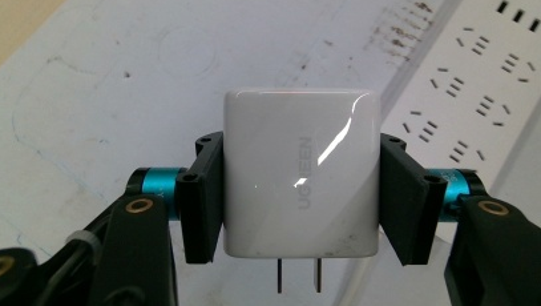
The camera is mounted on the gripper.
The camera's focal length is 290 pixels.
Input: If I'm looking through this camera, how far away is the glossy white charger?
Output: About 9.2 cm.
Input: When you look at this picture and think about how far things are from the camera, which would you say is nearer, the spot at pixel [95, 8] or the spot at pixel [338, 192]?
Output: The spot at pixel [338, 192].
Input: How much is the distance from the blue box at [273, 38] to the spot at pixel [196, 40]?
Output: I can't answer that: there isn't a blue box in the photo.
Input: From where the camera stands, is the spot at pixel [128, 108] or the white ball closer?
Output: I can't see the white ball here.
